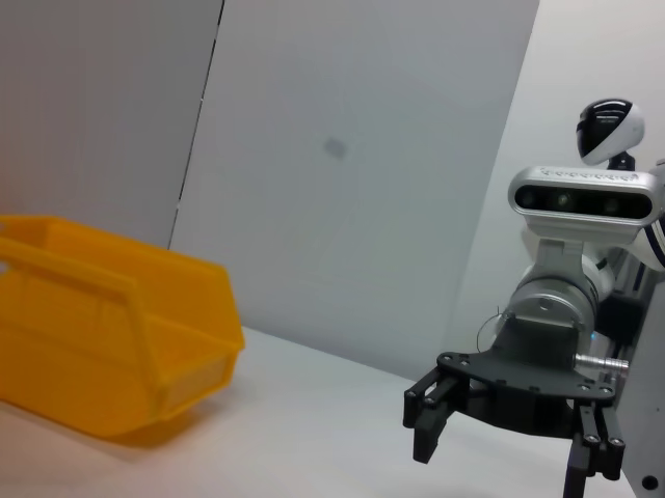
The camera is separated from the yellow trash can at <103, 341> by 0.436 m.
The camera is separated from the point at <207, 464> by 0.455 m.
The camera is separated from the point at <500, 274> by 2.404 m.
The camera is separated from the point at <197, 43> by 0.826 m.
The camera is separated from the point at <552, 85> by 2.324 m.
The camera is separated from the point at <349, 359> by 0.849 m.
